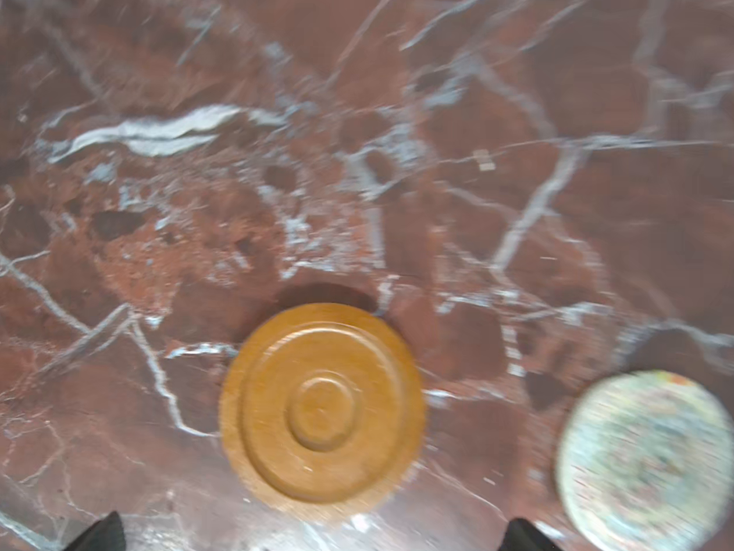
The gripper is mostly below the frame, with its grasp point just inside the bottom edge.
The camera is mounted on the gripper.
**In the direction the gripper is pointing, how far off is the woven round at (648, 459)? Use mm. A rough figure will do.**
Roughly 105 mm.

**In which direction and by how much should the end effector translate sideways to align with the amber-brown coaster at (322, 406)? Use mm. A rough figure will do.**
Just about 8 mm right.

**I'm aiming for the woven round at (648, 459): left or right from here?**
Easy: right.

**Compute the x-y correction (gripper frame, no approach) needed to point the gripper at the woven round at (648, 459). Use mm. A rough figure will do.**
It's 198 mm right and 82 mm down.

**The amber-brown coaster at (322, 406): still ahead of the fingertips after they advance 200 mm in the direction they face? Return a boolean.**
False

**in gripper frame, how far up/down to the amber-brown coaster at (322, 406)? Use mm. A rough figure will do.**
The gripper should go 47 mm down.

